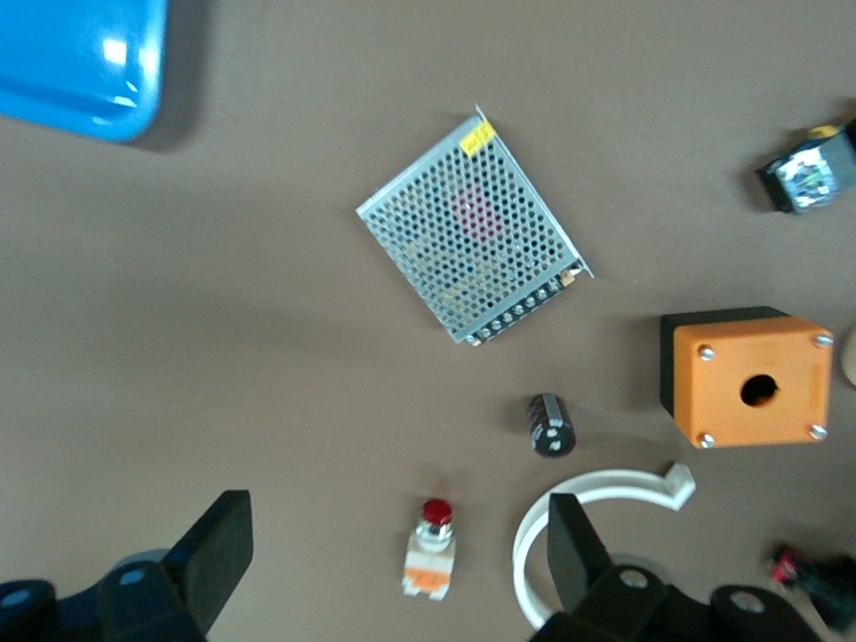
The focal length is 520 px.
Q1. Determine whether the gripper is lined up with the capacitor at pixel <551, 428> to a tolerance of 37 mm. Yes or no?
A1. no

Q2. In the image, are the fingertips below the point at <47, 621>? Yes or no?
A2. no

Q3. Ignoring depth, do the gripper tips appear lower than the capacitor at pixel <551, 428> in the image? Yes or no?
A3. yes

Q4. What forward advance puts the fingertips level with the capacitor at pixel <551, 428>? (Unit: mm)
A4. 179 mm

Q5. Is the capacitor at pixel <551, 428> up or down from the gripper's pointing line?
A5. down

